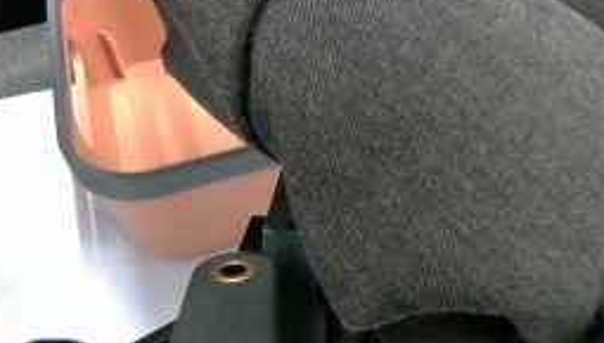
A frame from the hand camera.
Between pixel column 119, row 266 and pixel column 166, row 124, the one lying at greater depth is pixel column 166, row 124.
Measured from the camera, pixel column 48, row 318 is eleven inches away.
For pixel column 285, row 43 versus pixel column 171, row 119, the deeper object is pixel column 171, row 119.
